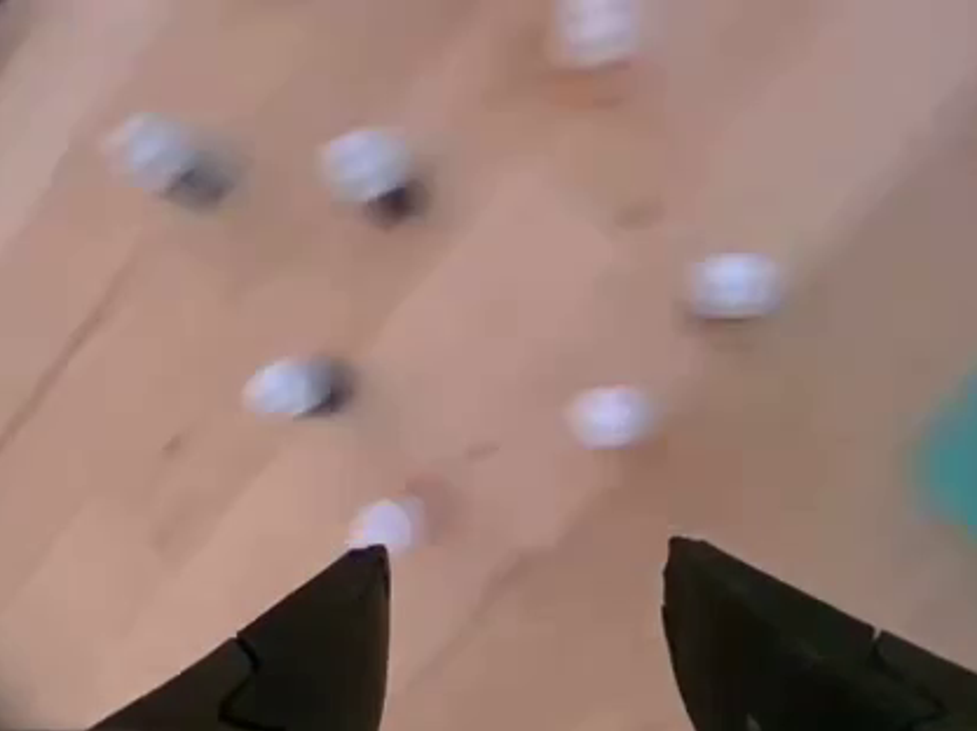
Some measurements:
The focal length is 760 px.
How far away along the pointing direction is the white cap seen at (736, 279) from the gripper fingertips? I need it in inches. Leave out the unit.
5.5
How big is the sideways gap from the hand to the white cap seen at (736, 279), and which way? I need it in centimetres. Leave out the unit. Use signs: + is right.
+7.9
